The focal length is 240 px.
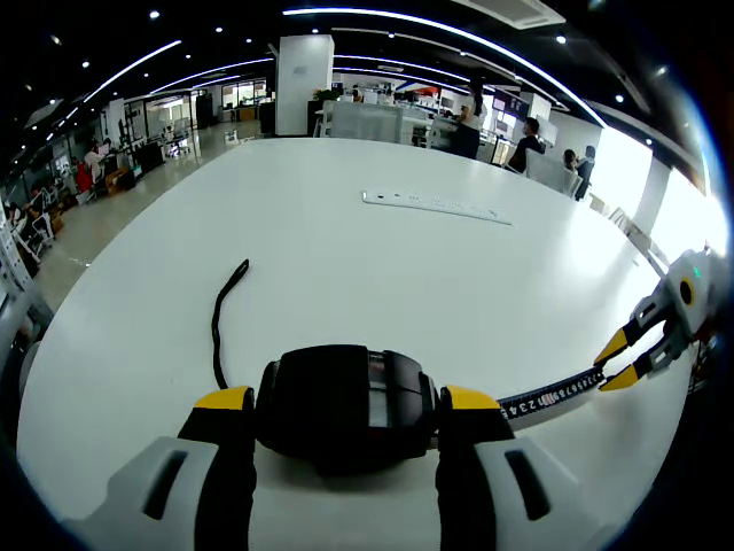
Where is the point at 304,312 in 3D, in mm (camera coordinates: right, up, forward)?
(-44, -28, 201)

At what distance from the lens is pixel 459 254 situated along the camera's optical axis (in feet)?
0.954

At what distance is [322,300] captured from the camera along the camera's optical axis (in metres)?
0.214

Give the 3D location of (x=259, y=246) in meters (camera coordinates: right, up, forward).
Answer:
(-0.112, 0.039, 0.264)

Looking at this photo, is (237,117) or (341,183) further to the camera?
(237,117)

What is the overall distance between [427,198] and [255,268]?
0.327m

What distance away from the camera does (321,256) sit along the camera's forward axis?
25.9 cm

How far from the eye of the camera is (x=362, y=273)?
0.244 meters

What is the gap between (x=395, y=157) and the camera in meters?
0.637

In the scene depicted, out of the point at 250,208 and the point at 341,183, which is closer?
the point at 250,208

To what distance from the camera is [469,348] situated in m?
0.187

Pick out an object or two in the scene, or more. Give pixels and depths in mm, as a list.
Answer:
- black tape measure case (344, 404): 72 mm

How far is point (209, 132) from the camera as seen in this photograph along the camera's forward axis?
14.201 feet

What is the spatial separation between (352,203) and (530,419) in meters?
0.358

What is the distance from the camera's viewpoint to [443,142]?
2.702 metres

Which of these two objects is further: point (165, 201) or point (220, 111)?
point (220, 111)

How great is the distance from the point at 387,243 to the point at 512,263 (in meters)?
0.184

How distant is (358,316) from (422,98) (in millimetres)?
6769
